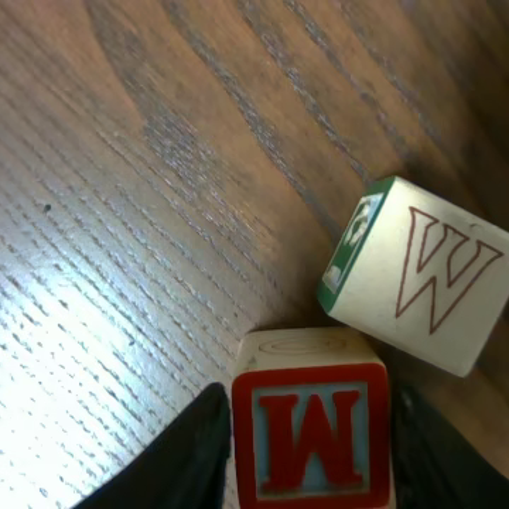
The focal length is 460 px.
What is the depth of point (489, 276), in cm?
8.8
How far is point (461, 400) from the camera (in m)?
0.122
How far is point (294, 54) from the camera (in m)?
0.111
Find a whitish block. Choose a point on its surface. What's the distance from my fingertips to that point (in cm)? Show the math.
Where the fingertips would meet: at (300, 421), depth ≈ 9.5 cm
Whitish block: at (423, 270), depth ≈ 8.6 cm
Forward = object depth - fingertip depth = 8.6 - 9.5 = -0.9 cm
Right of the fingertips ≈ 2.3 cm
Down from the fingertips ≈ -3.1 cm
Distance = √(forward² + right² + down²) = √((-0.9)² + 2.3² + (-3.1)²) = 4.0 cm
